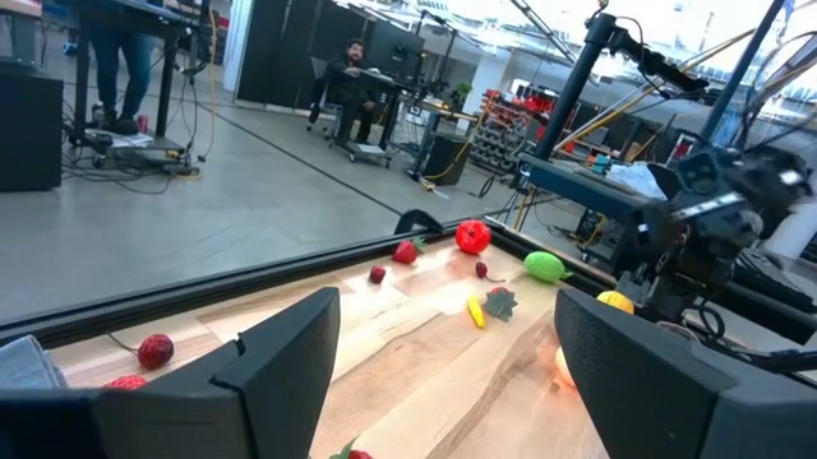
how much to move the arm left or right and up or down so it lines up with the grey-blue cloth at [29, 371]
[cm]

left 22.9 / down 9.9

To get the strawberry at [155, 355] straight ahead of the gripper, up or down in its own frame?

down

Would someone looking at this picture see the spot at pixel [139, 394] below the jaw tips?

Yes

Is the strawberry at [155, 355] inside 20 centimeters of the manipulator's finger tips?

No

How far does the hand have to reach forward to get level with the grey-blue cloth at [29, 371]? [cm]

9.6

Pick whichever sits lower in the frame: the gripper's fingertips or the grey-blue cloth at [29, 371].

The grey-blue cloth at [29, 371]

